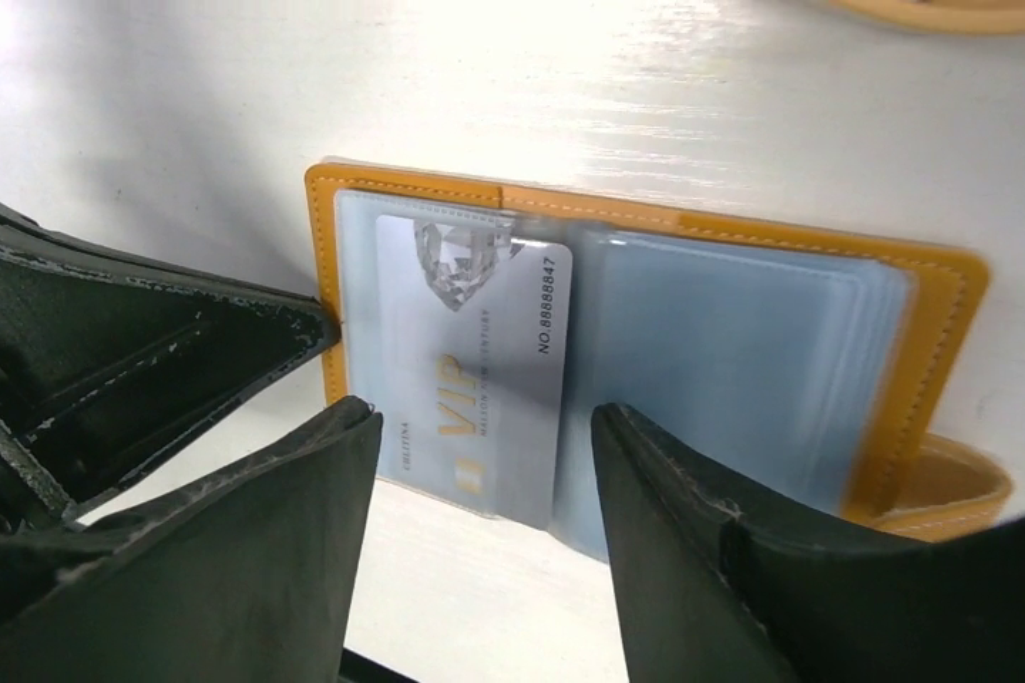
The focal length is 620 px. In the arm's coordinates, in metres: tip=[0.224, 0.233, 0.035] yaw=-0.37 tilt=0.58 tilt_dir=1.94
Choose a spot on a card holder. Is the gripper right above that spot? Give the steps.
Card holder: at (903, 288)
Spot straight below the gripper: (508, 384)
Offset right in the picture: about 0.082 m
Offset up in the picture: about 0.036 m
Picture right, in the arm's axes = (cos(yaw), sin(yaw)) = (cos(-0.37), sin(-0.37)) = (0.932, -0.362)
Picture up, in the arm's axes = (-sin(yaw), cos(yaw)) = (0.362, 0.932)
Move = offset right * picture right + offset up * picture up = 0.082 * (0.932, -0.362) + 0.036 * (0.362, 0.932) = (0.089, 0.004) m
New position = tip + move = (0.224, 0.233) + (0.089, 0.004) = (0.313, 0.237) m
Length of the move = sqrt(0.089^2 + 0.004^2) = 0.089 m
Lined up (within 0.02 m)? 0.089 >= 0.02, so no
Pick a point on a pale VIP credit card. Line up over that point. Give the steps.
Pale VIP credit card: at (474, 283)
Spot straight below the gripper: (508, 384)
Offset right in the picture: about -0.012 m
Offset up in the picture: about 0.024 m
Picture right, in the arm's axes = (cos(yaw), sin(yaw)) = (cos(-0.37), sin(-0.37)) = (0.932, -0.362)
Picture up, in the arm's axes = (-sin(yaw), cos(yaw)) = (0.362, 0.932)
Move = offset right * picture right + offset up * picture up = -0.012 * (0.932, -0.362) + 0.024 * (0.362, 0.932) = (-0.002, 0.027) m
New position = tip + move = (0.224, 0.233) + (-0.002, 0.027) = (0.222, 0.260) m
Length of the move = sqrt((-0.002)^2 + 0.027^2) = 0.027 m
Lined up before the move (within 0.02 m)? 0.027 >= 0.02, so no
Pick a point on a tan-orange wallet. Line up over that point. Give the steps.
Tan-orange wallet: at (927, 491)
Spot straight below the gripper: (508, 384)
Offset right in the picture: about 0.099 m
Offset up in the picture: about -0.010 m
Picture right, in the arm's axes = (cos(yaw), sin(yaw)) = (cos(-0.37), sin(-0.37)) = (0.932, -0.362)
Picture up, in the arm's axes = (-sin(yaw), cos(yaw)) = (0.362, 0.932)
Move = offset right * picture right + offset up * picture up = 0.099 * (0.932, -0.362) + (-0.010) * (0.362, 0.932) = (0.089, -0.045) m
New position = tip + move = (0.224, 0.233) + (0.089, -0.045) = (0.313, 0.188) m
Length of the move = sqrt(0.089^2 + (-0.045)^2) = 0.100 m
Lined up before the move (within 0.02 m)? 0.100 >= 0.02, so no
